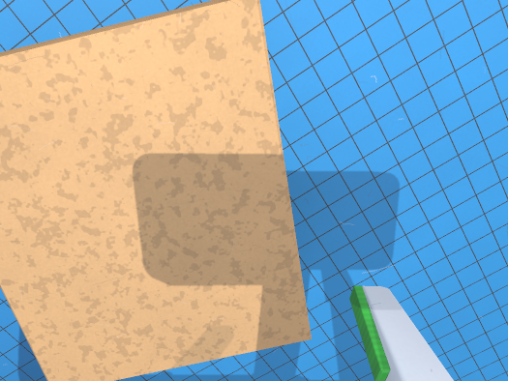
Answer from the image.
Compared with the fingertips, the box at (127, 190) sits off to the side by 4 millimetres left.
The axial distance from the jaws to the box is 29 millimetres.
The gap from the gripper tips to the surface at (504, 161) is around 156 millimetres.
